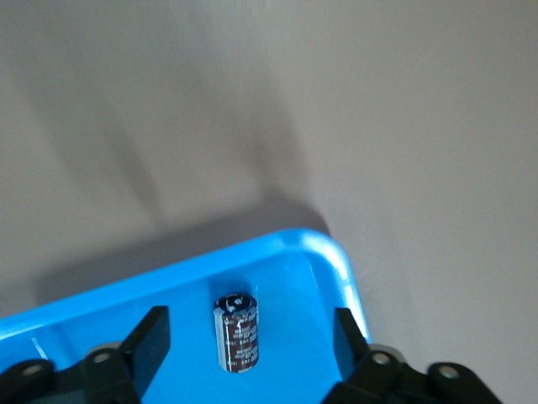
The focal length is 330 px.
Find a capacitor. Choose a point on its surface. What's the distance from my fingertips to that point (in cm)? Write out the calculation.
Where the fingertips would meet: pixel (251, 328), depth ≈ 16.4 cm
Capacitor: pixel (238, 332), depth ≈ 21.7 cm
Ahead = object depth − fingertip depth = 21.7 − 16.4 = 5.3 cm
Right of the fingertips ≈ -1.2 cm
Down from the fingertips ≈ 2.3 cm
Total distance = √(ahead² + right² + down²) = √(5.3² + (-1.2)² + 2.3²) = 5.9 cm
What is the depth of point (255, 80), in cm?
20.3
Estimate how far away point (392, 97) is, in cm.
20.9
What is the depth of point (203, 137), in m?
0.211
